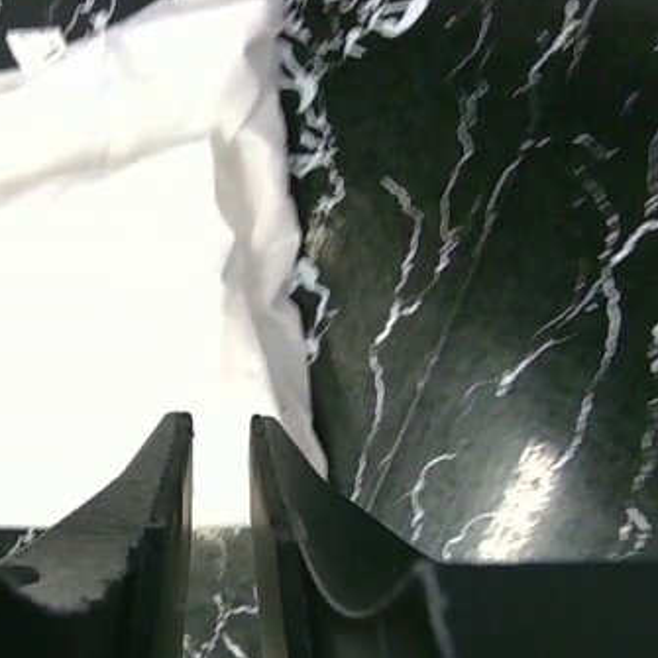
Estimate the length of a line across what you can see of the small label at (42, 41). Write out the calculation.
Actual size ≈ 2.5 cm
Endpoints: (13, 56), (60, 33)
Apparent size = √((60 - 13)² + (56 - 33)²) = 52 px
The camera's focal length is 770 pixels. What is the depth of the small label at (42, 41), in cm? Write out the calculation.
Depth = focal length · actual size / apparent size = 770 · 2.5 / 52 = 37.0 cm
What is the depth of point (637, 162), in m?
0.260
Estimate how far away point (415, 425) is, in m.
0.306
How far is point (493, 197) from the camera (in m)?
0.282
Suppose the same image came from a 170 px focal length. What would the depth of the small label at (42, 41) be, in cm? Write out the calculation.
Depth = focal length · actual size / apparent size = 170 · 2.5 / 52 = 8.2 cm
